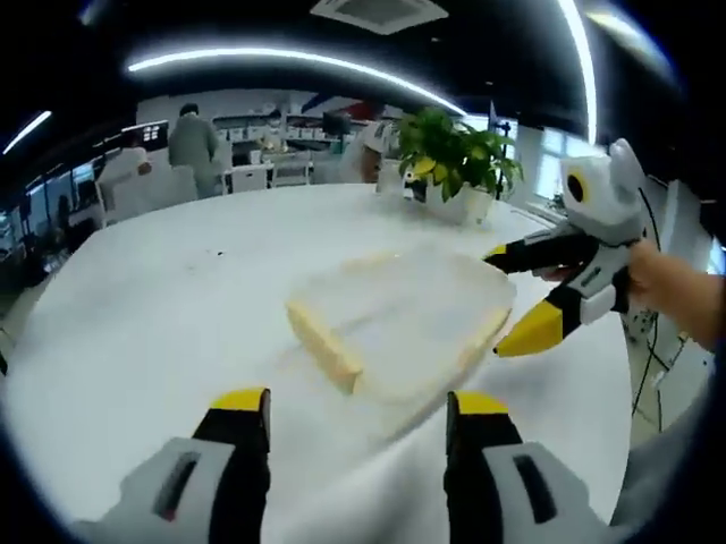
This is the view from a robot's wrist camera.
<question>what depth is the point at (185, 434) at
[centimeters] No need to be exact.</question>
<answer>10</answer>
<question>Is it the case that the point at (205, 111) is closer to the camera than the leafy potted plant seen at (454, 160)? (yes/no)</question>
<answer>no</answer>
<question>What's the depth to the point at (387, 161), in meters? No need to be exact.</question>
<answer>0.79</answer>
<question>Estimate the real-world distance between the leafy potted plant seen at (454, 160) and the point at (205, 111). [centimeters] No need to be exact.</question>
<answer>533</answer>
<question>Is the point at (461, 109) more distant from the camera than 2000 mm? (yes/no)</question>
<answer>yes</answer>
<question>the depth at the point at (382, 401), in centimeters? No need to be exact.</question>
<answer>16</answer>
